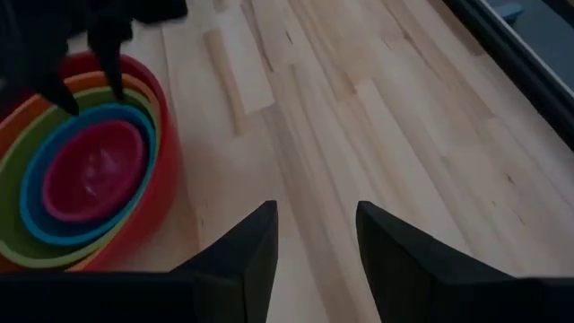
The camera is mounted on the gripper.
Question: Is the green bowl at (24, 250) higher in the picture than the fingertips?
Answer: no

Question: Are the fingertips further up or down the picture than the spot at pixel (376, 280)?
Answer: up

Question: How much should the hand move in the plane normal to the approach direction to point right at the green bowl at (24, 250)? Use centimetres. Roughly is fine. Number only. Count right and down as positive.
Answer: -26, 12

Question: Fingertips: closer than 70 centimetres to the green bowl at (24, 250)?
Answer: yes

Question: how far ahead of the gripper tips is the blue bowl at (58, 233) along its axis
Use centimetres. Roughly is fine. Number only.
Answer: 14

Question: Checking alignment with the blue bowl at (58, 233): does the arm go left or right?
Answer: left

